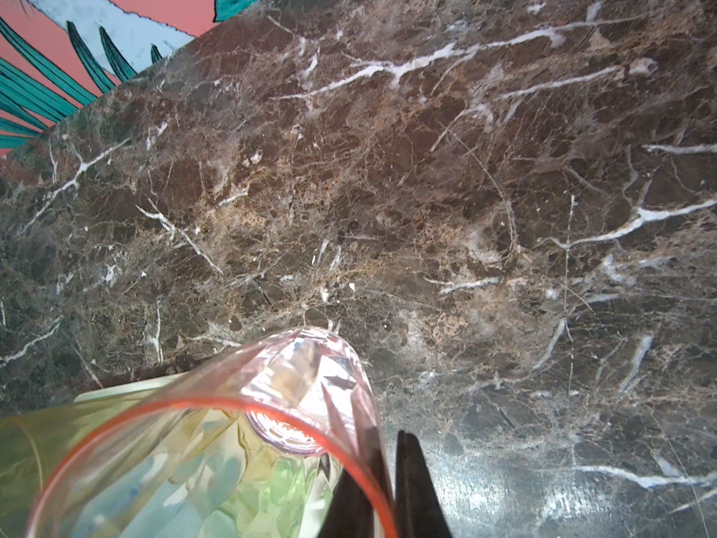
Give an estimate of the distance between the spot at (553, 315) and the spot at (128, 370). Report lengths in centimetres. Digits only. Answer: 48.6
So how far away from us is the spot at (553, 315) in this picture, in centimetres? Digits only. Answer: 22.1
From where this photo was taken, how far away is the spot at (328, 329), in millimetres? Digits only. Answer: 297
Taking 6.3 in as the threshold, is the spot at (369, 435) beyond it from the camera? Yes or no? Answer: no
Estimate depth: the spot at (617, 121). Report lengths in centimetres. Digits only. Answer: 21.3
